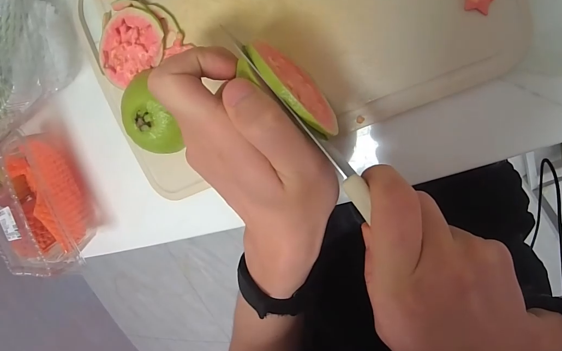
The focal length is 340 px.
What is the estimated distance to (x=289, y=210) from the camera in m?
0.186

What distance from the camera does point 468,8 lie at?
160mm

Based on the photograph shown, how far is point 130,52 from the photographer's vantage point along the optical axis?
236 mm

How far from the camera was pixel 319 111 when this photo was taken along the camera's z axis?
185mm

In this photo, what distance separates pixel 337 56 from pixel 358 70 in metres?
0.016

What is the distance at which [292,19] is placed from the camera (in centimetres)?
20.1

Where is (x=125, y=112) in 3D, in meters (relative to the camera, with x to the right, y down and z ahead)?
(-0.120, -0.048, 0.236)

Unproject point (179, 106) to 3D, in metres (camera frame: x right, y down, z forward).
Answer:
(-0.049, -0.033, 0.154)

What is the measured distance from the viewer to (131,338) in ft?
7.146

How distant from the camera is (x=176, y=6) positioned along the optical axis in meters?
0.220

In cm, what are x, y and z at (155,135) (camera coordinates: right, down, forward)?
(-9.4, -2.9, 23.8)

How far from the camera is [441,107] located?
19.6cm

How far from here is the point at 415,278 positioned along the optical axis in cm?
13.4

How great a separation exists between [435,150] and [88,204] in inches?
14.38
